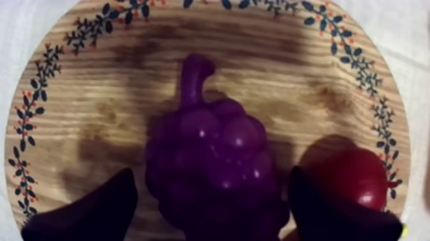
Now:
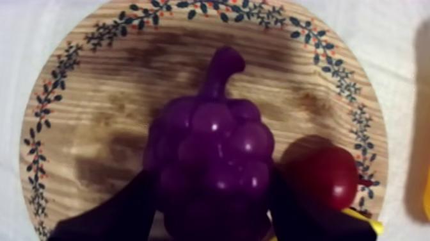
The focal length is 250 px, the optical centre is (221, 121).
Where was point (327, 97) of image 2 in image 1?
[347, 91]
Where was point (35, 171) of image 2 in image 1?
[24, 194]
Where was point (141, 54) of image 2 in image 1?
[131, 52]
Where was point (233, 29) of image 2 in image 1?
[238, 17]
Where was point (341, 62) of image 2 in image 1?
[360, 51]
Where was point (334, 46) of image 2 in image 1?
[352, 33]
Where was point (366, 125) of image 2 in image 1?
[388, 120]
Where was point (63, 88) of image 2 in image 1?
[45, 99]
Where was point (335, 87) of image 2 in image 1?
[355, 80]
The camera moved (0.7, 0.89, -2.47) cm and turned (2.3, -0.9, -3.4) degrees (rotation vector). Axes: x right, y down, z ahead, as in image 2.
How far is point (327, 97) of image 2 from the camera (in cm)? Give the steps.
Same point in image 1: (347, 91)
Lens distortion: too large to triangulate
Depth ≈ 16.7 cm
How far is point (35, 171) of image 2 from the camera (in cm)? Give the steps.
Same point in image 1: (24, 194)
Lens distortion: too large to triangulate
Depth ≈ 16.0 cm
